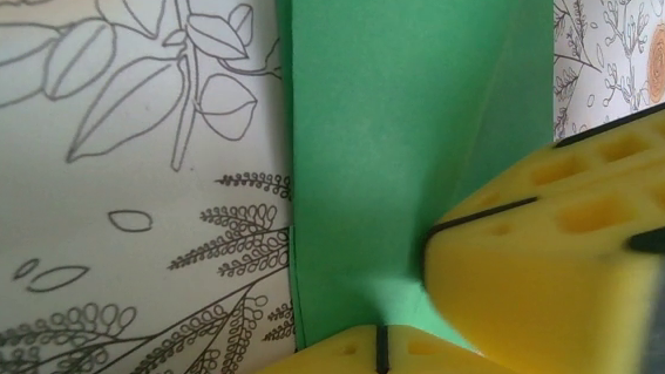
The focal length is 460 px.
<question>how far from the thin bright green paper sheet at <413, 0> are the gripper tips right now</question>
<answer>6.8 centimeters.</answer>
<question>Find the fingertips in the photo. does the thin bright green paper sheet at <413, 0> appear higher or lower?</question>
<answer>Higher.</answer>
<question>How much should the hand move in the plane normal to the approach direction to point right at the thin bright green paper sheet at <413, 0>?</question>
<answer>0.5 centimeters right, then 6.5 centimeters up.</answer>
